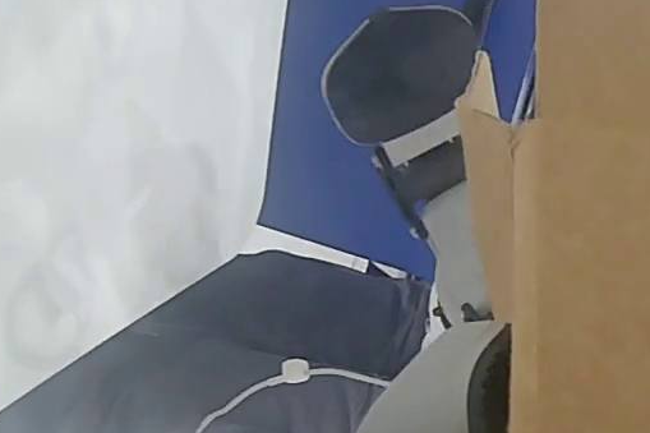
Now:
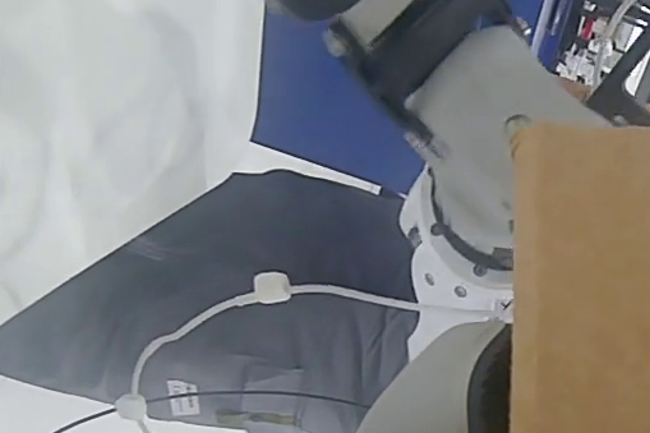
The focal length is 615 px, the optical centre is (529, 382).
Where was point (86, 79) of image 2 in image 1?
[125, 176]
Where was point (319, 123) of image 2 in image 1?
[316, 208]
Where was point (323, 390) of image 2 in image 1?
out of view
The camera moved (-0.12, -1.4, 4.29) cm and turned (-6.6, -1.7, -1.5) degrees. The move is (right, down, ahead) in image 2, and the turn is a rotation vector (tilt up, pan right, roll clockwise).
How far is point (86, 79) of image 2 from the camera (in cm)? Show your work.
Same point in image 1: (125, 176)
Lens distortion: too large to triangulate
Depth by eye ≈ 27.5 cm
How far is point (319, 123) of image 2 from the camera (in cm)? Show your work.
Same point in image 1: (316, 208)
Lens distortion: small
With the camera's turn undone = (316, 208) rotated by (6.6, 1.7, 1.5) degrees = (334, 125)
Disparity in x = 334 - 319 = 15 px
Pixels from centre = 334 - 529 = -195 px
Depth = (focal length · move right - pixels from centre · move ahead) / disparity = (615 · (-0.12) - (-195) · 4.29) / 15 = (-73.8 - (-836.55)) / 15 = 762.75 / 15 = 50.9 cm
